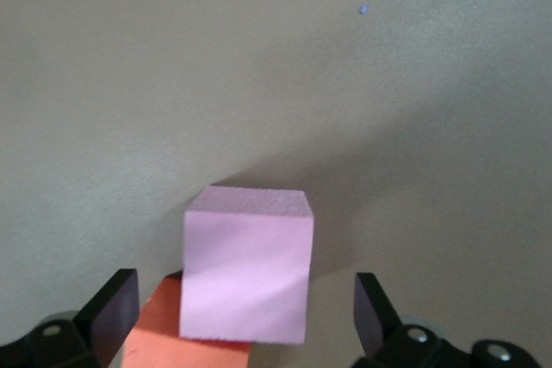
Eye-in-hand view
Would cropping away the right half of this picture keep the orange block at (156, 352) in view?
yes

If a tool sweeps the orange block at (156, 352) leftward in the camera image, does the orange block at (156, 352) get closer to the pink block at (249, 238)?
no

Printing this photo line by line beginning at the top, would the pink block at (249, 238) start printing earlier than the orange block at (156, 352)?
yes

